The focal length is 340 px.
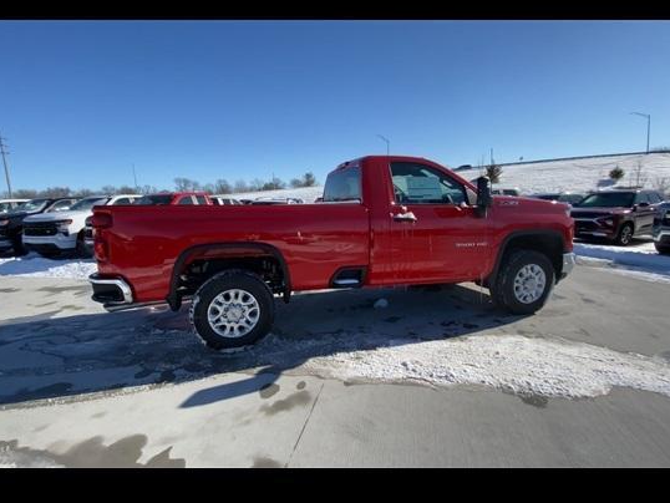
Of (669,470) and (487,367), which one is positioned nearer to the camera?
(669,470)

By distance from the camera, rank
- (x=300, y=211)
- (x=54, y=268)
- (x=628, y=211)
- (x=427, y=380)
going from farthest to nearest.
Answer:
(x=628, y=211) > (x=54, y=268) > (x=300, y=211) > (x=427, y=380)

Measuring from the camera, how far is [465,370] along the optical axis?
10.7 ft

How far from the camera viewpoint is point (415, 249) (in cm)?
411

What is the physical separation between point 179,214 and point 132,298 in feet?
3.15

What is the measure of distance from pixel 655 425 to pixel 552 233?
2.72m

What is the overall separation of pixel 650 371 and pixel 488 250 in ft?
6.02

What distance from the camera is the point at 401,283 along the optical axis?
415cm

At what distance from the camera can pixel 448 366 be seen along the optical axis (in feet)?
10.9

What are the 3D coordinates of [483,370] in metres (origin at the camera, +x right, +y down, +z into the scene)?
(1.36, 1.09, 3.26)

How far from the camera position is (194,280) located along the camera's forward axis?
3716mm

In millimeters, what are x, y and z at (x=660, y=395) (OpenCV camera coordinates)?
(2600, 1148, 2937)

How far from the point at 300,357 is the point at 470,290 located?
359 centimetres

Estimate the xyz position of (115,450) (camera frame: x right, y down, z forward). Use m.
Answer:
(-1.44, 1.30, 2.18)

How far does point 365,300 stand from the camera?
5.43 metres

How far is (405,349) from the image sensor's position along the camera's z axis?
12.1 feet

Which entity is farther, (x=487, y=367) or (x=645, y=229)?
(x=645, y=229)

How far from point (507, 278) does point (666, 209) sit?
6.67m

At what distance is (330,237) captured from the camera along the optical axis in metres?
3.77

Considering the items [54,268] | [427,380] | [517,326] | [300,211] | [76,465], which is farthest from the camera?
[54,268]

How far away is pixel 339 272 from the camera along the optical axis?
3.90m

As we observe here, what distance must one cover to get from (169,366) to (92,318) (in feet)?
7.88

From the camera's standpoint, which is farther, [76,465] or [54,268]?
[54,268]
